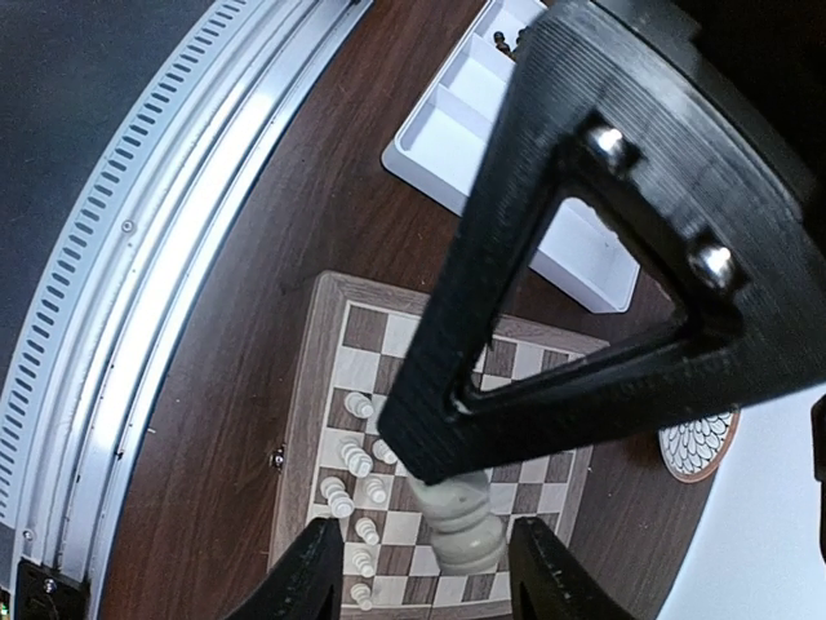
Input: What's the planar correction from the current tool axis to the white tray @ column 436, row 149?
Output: 0.5 in right, 2.6 in up
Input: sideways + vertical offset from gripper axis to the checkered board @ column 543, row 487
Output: 4.4 in right, 8.5 in down
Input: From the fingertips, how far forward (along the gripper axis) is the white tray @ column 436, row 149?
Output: 13.2 in
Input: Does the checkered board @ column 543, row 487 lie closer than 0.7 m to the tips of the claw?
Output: yes
